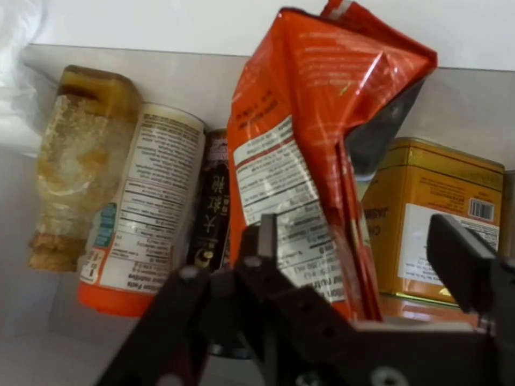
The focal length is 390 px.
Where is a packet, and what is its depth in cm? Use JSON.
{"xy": [279, 156], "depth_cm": 16.3}
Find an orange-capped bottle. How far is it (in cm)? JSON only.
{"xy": [151, 199], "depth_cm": 27.0}
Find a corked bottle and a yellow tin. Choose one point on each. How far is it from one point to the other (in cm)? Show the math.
Corked bottle: pixel (81, 161), depth ≈ 23.4 cm
Yellow tin: pixel (384, 236), depth ≈ 23.4 cm
Gap in the image plane ≈ 18.5 cm
Depth gap = 23.4 - 23.4 = 0.0 cm
Total distance = sqrt(gap in the image plane^2 + depth gap^2) = sqrt(18.5^2 + 0.0^2) = 18.5 cm
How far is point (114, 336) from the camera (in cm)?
37.3
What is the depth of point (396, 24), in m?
0.18
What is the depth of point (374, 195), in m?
0.25
